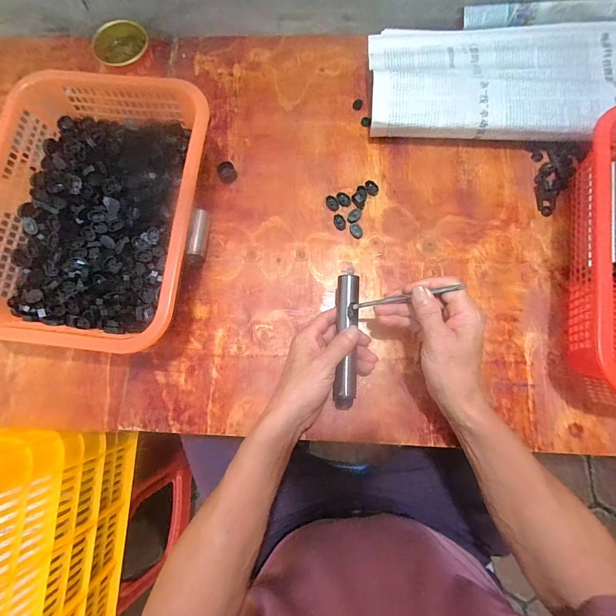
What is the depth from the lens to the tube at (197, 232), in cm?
45.5
